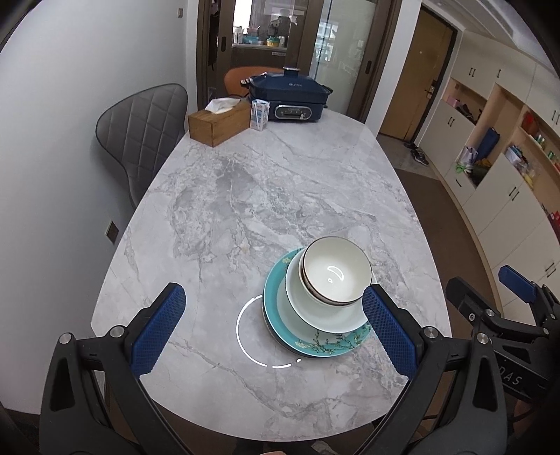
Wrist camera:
> At what distance from the camera does the blue cooker at x=291, y=95 appear (meters)?
0.722
> Range to pixel x=352, y=76 (meters)?
1.606
> Distance between pixel x=219, y=301 and the blue cooker at x=291, y=95 please
Answer in meters.
0.744
> More than 1 m between the camera and pixel x=451, y=240? (yes/no)
Yes.
> What's the distance to pixel x=96, y=295 from the camera position (meters)?
0.749
> Which sits further from the lens, pixel x=364, y=278 or pixel x=174, y=156?
pixel x=174, y=156
> distance from pixel x=204, y=45 to pixel x=174, y=156 (meters)?
1.460
